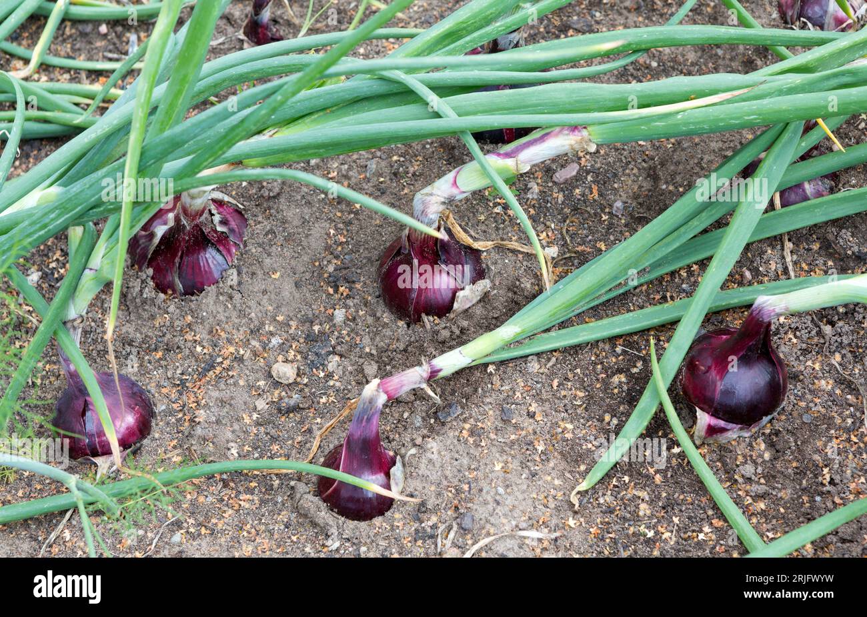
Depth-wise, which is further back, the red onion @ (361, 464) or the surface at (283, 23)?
The surface at (283, 23)
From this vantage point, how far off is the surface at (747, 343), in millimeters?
Approx. 723 millimeters
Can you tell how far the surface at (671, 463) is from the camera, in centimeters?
Approx. 77.2 centimeters
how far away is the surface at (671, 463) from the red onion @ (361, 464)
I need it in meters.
Approx. 0.215 meters
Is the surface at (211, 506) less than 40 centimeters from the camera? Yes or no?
No
